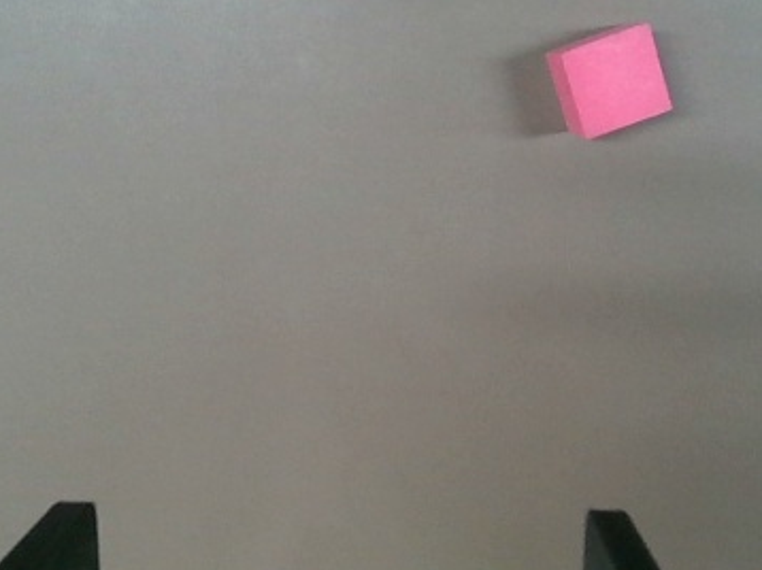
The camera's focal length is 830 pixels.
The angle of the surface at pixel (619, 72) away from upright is 89 degrees.
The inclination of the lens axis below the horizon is 74 degrees.
